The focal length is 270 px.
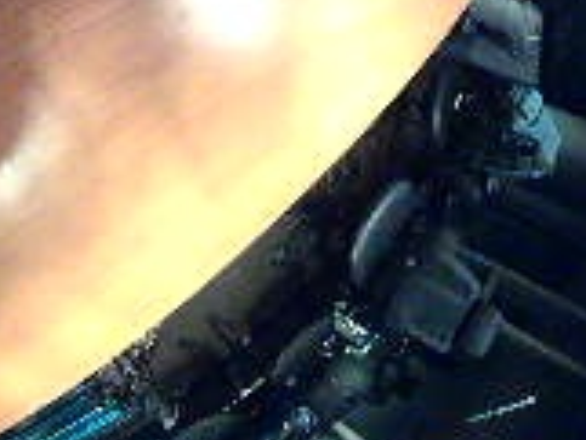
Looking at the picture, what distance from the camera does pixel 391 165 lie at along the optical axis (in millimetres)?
2361

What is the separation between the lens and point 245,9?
8.6cm

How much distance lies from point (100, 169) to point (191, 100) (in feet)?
0.138

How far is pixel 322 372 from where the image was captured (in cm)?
202.6

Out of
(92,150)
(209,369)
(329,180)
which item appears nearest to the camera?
(92,150)

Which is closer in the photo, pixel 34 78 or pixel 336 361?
pixel 34 78

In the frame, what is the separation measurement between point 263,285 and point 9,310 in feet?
5.735

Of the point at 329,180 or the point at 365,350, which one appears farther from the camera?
the point at 365,350

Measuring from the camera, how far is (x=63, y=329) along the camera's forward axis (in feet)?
0.294

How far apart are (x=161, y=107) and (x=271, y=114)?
0.182 ft

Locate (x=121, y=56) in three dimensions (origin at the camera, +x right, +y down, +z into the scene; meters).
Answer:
(-0.052, -0.050, 0.063)

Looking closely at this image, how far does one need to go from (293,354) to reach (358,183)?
1247 millimetres

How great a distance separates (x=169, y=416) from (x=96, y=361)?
667 mm

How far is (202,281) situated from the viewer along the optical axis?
140 mm

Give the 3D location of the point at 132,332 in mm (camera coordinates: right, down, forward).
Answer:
(-78, 62, 121)

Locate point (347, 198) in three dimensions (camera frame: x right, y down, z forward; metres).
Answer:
(0.401, -0.151, 2.008)

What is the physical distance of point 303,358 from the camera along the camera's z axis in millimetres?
1599

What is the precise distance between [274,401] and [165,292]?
211.1cm

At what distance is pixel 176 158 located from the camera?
3.77 inches

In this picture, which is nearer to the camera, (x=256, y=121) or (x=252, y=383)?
(x=256, y=121)

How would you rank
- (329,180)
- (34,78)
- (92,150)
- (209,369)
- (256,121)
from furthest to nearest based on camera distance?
(209,369), (329,180), (256,121), (92,150), (34,78)

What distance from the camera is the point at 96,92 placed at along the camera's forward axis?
6.2 cm

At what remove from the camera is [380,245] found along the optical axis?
1.317 meters
